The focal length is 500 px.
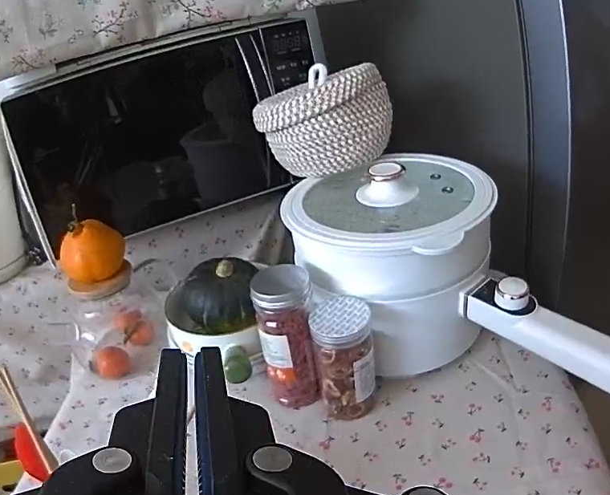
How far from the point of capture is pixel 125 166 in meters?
0.634

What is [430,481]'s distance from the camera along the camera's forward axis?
0.407 m

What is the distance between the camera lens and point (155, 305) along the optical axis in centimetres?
60.8

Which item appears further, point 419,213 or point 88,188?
point 88,188

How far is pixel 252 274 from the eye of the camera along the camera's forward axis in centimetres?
58.1

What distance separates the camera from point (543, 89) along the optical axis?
55.4cm

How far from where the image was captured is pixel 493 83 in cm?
62.8

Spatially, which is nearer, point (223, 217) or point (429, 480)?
point (429, 480)

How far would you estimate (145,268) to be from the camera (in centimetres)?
61.5

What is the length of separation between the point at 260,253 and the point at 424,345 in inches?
14.71

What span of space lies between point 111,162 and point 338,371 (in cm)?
40.6

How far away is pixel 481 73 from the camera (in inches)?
25.22

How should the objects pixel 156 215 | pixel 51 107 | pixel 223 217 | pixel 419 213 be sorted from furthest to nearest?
pixel 223 217 > pixel 156 215 > pixel 51 107 > pixel 419 213

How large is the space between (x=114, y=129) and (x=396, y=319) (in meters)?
0.427

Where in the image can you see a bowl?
(199, 339)

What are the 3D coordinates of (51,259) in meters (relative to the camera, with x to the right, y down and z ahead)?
(-0.357, 0.019, 0.637)

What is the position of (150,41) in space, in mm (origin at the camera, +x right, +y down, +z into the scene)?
(-193, -273, 586)

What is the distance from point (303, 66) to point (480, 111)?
0.874ft
